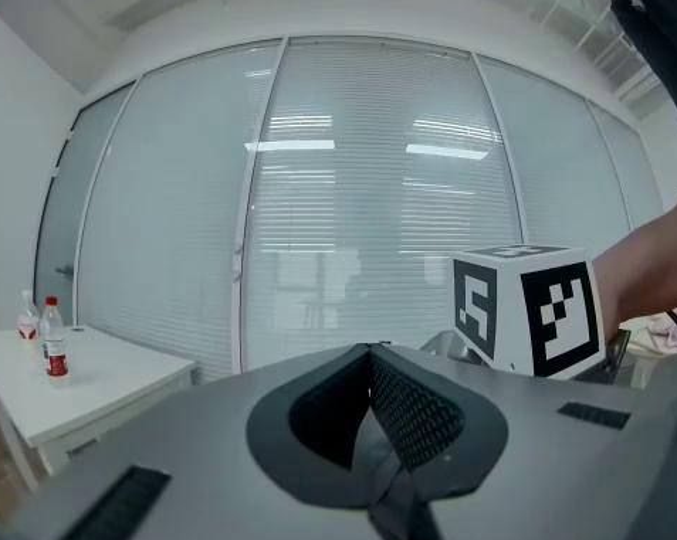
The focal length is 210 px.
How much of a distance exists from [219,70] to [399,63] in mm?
986

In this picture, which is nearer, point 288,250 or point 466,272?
point 466,272

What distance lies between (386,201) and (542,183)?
78.8cm

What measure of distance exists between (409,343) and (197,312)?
0.77m

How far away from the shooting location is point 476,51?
27.90 inches

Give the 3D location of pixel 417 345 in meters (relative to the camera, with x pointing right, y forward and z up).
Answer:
(0.272, 0.714, -0.272)

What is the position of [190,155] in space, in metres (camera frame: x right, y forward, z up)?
(-0.673, 0.792, 0.481)

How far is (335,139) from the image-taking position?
76.2cm

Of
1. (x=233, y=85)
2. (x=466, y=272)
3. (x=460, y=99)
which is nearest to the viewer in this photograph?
(x=466, y=272)

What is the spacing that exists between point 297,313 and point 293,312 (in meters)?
0.02

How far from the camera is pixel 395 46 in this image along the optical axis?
77.2cm

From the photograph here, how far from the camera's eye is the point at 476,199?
0.71m

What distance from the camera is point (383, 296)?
72.9 centimetres

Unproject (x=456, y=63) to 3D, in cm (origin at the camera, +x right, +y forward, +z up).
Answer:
(61.6, 73.8, 113.2)

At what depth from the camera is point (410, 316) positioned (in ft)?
2.36

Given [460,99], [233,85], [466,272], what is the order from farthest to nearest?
[233,85]
[460,99]
[466,272]

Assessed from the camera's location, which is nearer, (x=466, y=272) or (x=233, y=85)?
(x=466, y=272)

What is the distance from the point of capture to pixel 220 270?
0.75 m

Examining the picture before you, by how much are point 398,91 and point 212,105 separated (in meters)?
0.90

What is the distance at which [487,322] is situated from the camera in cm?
10.0

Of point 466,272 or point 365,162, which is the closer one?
point 466,272

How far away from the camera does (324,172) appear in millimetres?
759

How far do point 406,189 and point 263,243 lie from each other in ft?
1.85
